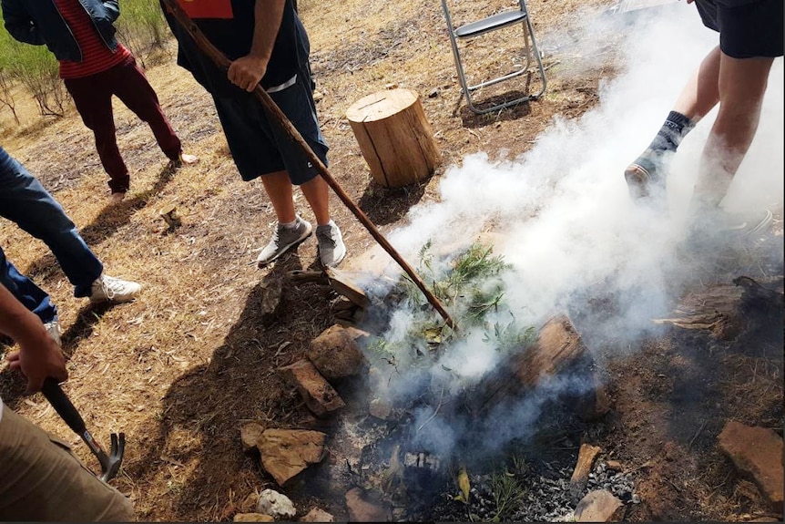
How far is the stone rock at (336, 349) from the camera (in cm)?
265.2
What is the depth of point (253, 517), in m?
2.195
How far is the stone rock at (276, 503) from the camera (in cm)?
222.5
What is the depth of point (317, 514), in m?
2.131
